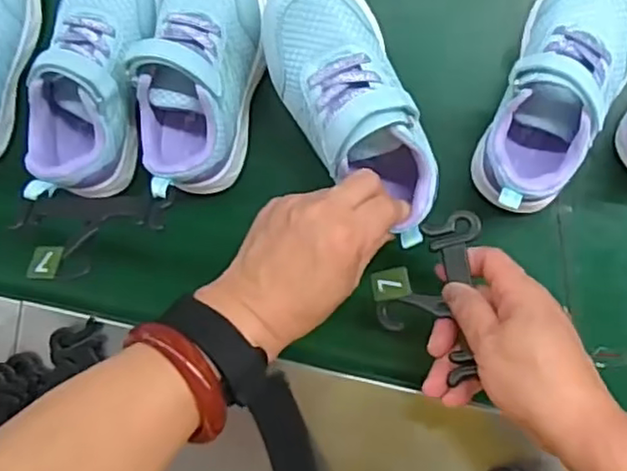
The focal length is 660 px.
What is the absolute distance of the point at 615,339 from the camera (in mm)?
433

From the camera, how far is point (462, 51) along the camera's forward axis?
0.44m

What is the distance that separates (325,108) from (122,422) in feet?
0.66

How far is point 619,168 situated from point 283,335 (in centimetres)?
25.2

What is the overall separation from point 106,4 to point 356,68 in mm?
181

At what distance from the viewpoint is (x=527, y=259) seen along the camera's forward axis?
17.26 inches

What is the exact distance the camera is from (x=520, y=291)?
34.6 cm

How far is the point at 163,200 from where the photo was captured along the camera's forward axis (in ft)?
1.40

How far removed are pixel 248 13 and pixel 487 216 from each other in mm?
208

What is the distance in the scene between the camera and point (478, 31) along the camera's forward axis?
0.44 m

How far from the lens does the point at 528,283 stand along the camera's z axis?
1.148ft

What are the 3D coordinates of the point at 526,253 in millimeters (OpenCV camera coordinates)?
(146, 12, 438)

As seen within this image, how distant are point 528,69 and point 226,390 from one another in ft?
0.79

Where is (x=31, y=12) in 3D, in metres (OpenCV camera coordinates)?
(-0.197, -0.157, 0.486)

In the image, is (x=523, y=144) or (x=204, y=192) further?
(x=204, y=192)

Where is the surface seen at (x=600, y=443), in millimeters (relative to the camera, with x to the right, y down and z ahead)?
(135, 97, 295)

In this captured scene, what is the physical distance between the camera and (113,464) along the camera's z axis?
29.7cm

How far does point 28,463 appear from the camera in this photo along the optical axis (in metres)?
0.28

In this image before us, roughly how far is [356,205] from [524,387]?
131 millimetres
